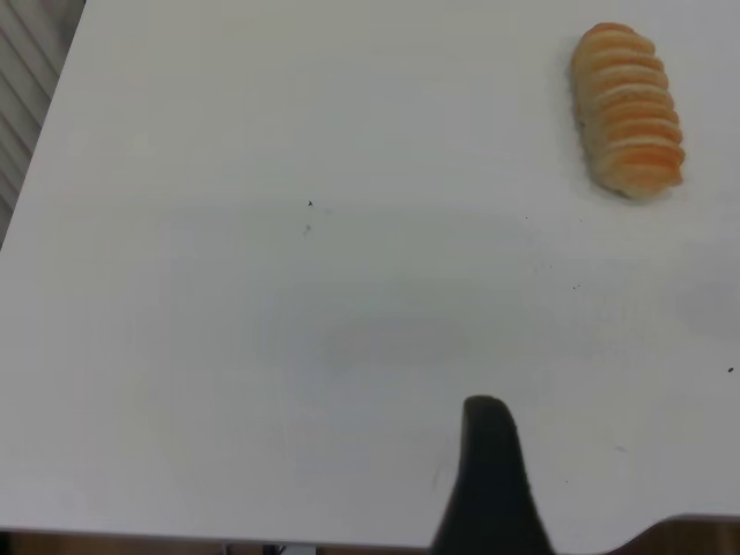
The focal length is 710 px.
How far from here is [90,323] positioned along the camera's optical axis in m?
0.47

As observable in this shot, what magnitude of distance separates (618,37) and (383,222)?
8.96 inches

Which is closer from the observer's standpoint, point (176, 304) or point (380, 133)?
point (176, 304)

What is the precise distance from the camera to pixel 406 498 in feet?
1.35

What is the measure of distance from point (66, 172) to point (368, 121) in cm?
22.9

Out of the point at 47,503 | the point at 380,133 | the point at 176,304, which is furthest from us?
the point at 380,133

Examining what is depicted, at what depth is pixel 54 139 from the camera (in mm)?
548

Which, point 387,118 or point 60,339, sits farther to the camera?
point 387,118

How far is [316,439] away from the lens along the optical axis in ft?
1.41

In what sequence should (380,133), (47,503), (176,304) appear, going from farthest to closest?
(380,133) > (176,304) > (47,503)

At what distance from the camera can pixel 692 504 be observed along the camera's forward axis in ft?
1.34

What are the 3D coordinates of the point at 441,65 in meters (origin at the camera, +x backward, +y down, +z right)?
(-0.579, -0.180, 0.052)

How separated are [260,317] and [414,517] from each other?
163mm

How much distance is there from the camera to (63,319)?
473 millimetres

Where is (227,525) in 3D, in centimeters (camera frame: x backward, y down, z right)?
(-40.7, 13.7, -8.6)

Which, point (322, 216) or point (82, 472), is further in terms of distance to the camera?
point (322, 216)

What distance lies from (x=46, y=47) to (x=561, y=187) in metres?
0.54

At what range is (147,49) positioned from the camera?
59.1 cm

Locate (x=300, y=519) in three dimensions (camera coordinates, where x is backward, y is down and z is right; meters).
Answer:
(-0.407, 0.134, -0.044)

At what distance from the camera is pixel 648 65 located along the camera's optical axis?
1.719 feet

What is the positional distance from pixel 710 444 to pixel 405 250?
226 millimetres

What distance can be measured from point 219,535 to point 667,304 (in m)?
0.32

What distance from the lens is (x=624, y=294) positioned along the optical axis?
477 mm
